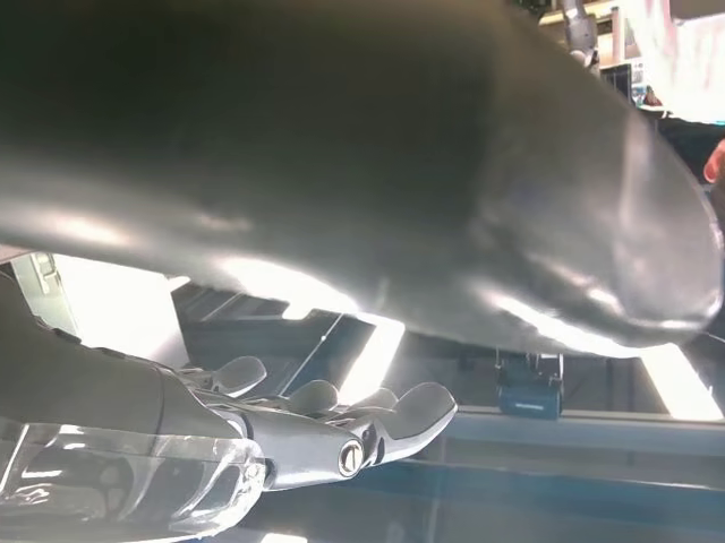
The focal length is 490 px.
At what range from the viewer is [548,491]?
2220mm

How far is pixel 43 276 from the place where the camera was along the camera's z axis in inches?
109.63

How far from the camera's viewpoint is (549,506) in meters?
2.186

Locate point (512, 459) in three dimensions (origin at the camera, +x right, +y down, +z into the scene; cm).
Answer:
(72.1, 91.5, 241.2)

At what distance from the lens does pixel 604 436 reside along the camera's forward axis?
7.409ft

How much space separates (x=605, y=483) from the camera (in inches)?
86.20

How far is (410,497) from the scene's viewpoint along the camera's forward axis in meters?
2.367

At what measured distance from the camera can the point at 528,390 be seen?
2103mm

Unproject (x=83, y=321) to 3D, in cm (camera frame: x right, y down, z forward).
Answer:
(-173.7, 31.4, 287.4)

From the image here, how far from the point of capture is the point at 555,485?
7.311ft

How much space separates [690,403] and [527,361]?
79.1 centimetres

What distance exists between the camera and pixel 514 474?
233.8 centimetres

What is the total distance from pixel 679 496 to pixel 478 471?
798 mm

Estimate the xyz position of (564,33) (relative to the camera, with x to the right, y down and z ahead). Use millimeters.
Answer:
(770, -915, 1946)
